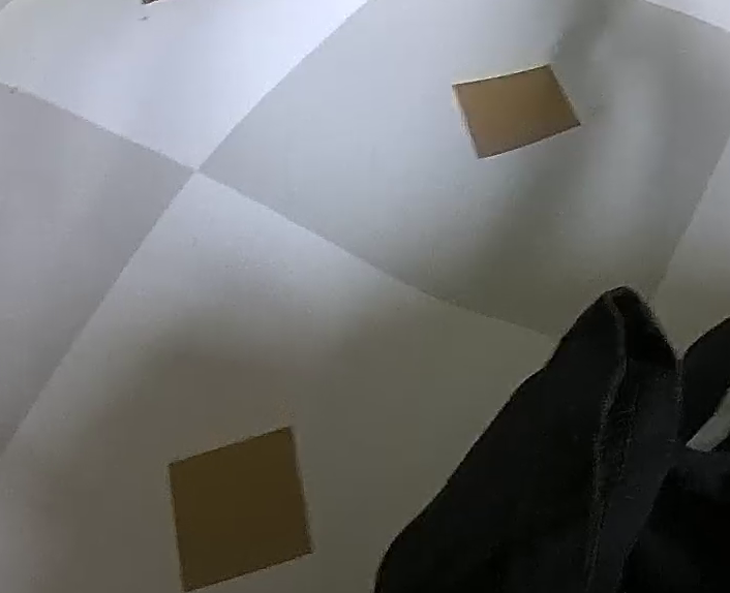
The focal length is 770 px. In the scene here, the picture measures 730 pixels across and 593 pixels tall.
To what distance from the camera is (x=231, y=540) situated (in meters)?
0.224

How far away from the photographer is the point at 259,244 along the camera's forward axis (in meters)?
0.272

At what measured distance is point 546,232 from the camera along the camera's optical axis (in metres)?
0.264

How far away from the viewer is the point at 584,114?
11.55 inches

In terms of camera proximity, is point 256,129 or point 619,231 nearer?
point 619,231

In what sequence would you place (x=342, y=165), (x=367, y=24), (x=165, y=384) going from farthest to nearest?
(x=367, y=24) → (x=342, y=165) → (x=165, y=384)

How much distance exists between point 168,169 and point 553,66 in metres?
0.162

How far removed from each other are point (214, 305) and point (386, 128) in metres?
0.097

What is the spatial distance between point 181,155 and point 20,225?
0.225 ft

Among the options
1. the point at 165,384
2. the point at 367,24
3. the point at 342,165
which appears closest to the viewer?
the point at 165,384

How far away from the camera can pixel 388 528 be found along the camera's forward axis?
21.7 cm

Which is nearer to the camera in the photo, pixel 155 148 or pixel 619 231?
pixel 619 231

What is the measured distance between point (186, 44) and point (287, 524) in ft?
0.677

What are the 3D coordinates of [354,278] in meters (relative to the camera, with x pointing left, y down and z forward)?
(0.004, -0.006, 0.266)

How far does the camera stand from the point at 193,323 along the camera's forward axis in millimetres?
260

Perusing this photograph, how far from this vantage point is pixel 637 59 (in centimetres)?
30.5

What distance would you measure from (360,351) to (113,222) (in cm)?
10.8

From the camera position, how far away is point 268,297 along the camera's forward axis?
0.263m

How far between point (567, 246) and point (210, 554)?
6.09 inches

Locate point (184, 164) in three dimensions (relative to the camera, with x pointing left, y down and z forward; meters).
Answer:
(0.069, -0.052, 0.288)

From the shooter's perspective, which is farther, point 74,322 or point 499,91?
point 499,91

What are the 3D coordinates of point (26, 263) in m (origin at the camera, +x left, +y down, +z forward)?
(0.128, -0.017, 0.274)

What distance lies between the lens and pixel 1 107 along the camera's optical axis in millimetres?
311
